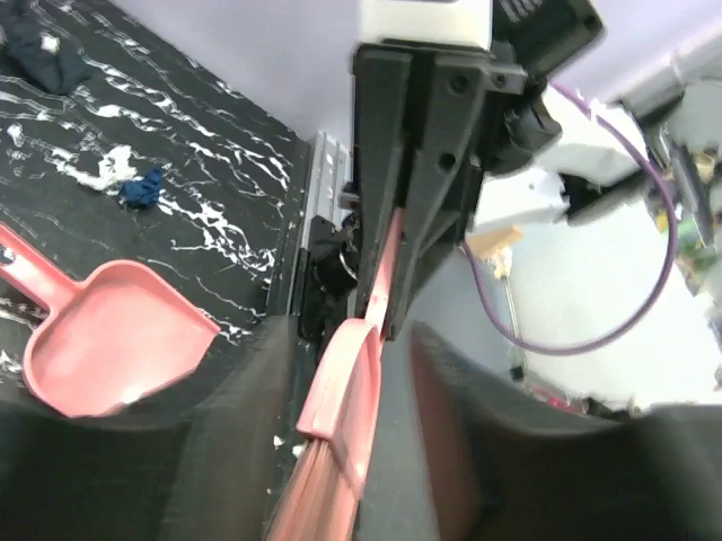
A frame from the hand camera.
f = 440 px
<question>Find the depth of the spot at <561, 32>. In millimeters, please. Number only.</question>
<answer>225</answer>
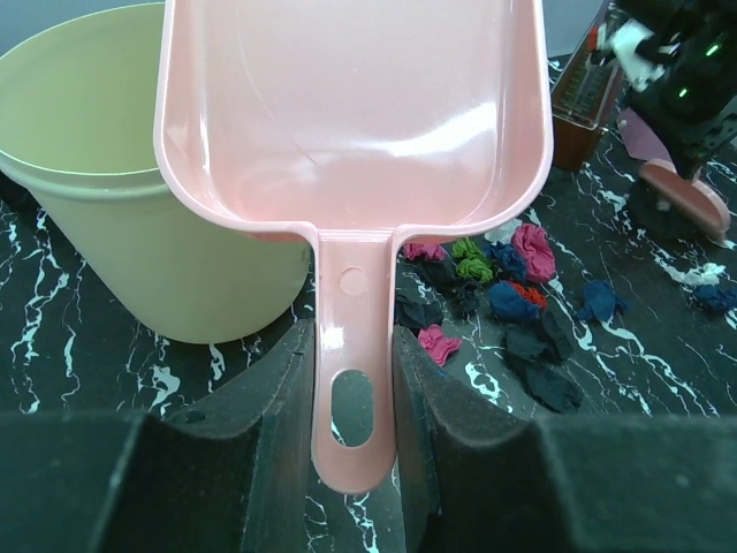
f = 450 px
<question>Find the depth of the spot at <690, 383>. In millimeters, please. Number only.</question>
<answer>455</answer>
